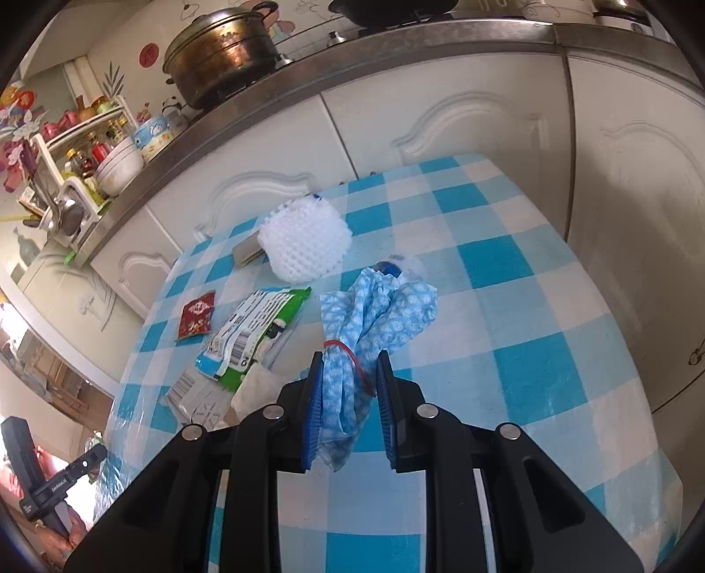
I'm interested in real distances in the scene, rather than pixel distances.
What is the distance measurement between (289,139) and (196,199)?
0.215 meters

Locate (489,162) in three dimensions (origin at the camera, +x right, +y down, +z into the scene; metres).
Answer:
(0.190, -0.182, 0.318)

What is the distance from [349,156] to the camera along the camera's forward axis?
1.258ft

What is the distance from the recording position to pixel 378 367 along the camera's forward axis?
10.9cm

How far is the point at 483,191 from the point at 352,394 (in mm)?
276

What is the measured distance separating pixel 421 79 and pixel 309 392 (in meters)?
0.402

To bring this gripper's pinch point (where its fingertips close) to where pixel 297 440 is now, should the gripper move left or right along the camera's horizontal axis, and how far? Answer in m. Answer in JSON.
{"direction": "left", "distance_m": 0.017}

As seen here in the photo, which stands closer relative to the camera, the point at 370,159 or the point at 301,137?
the point at 301,137

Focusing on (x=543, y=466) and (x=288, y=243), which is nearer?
(x=543, y=466)

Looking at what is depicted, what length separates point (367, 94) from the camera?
0.309 meters

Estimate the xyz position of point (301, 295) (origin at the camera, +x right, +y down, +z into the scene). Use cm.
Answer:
(-5.0, 0.3, 25.3)

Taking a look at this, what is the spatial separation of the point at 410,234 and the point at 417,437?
0.226 metres

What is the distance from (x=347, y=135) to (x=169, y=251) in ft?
1.507

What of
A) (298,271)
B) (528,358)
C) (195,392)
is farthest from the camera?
(298,271)

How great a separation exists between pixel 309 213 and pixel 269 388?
158mm

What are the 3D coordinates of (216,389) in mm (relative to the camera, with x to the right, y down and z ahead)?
(-115, 82, 195)

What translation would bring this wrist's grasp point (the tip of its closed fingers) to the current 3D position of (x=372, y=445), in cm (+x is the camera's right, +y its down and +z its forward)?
(1.0, 5.8, 1.9)

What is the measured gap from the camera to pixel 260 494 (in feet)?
0.145

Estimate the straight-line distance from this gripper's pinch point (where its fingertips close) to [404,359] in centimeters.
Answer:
6.3

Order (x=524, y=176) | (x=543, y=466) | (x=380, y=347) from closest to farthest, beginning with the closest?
(x=543, y=466) < (x=380, y=347) < (x=524, y=176)

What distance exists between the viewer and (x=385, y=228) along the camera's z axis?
289 millimetres

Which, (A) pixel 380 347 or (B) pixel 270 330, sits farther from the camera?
(B) pixel 270 330

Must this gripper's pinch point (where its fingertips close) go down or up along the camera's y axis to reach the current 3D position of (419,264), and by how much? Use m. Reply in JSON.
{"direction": "up", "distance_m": 0.061}

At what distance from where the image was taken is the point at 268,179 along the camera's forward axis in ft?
1.339

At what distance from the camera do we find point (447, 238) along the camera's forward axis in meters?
0.246

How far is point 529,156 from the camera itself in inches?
13.88

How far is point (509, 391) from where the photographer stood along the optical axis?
13.9cm
